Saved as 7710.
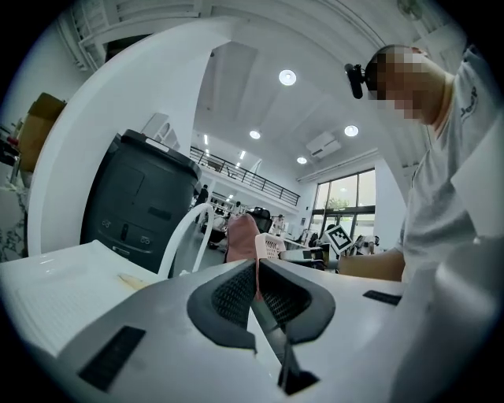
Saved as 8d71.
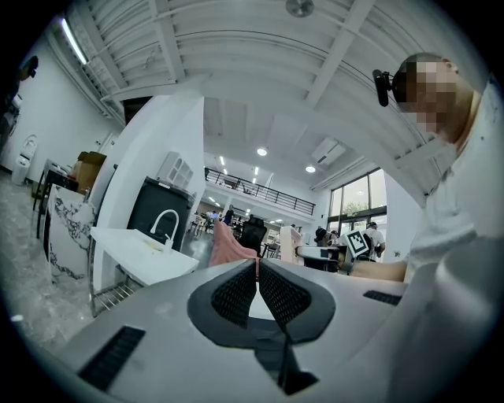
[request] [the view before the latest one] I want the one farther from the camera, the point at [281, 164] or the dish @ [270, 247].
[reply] The point at [281, 164] is further.
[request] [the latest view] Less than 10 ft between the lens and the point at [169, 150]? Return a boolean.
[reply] True
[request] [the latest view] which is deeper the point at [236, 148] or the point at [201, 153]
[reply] The point at [236, 148] lies farther out.
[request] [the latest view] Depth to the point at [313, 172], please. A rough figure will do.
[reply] The camera is 21 ft from the point at [313, 172].
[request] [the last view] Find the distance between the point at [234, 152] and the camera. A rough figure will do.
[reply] It's 22 ft away.
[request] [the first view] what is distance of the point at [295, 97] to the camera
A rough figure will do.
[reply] It's 12 ft away.
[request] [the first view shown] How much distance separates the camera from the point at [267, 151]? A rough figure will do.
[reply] I'd estimate 21 ft.
